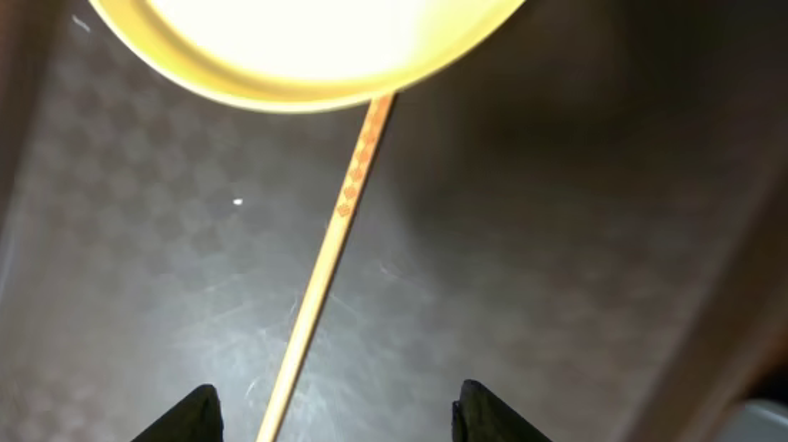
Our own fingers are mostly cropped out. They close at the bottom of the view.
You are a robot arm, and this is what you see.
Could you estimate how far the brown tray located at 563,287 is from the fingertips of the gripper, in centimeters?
Around 12.0 cm, I'd say.
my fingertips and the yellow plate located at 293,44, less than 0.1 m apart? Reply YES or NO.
NO
